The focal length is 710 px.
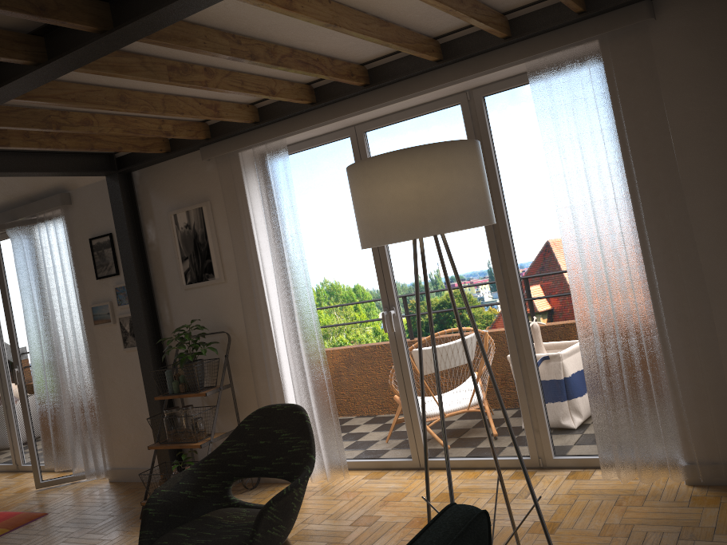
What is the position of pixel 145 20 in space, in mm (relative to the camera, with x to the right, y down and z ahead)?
(-746, -863, 2386)

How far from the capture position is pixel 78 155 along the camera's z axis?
195 inches

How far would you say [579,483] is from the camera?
3.83 meters

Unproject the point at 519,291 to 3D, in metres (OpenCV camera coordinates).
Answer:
(0.91, 0.11, 4.09)

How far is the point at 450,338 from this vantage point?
14.4 feet

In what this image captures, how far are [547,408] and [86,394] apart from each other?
3.71 m

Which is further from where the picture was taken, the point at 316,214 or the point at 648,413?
the point at 316,214

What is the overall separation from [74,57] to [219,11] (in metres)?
0.59

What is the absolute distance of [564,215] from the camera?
366 centimetres

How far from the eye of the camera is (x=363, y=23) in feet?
10.2

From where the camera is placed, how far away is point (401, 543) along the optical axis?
353 centimetres

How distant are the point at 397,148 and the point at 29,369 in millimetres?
3782

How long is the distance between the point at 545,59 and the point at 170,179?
284 centimetres

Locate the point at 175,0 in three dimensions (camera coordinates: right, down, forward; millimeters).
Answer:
(-616, -890, 2276)

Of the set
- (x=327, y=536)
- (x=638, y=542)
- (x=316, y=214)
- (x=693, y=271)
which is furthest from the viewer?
(x=316, y=214)

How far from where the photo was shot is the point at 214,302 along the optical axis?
505 cm

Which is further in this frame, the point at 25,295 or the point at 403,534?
the point at 25,295

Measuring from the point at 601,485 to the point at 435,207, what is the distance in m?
2.30

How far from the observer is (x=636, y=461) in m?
3.61

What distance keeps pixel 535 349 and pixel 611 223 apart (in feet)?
3.02

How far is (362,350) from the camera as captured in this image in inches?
186

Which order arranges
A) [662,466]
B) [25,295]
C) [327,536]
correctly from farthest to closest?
[25,295], [327,536], [662,466]
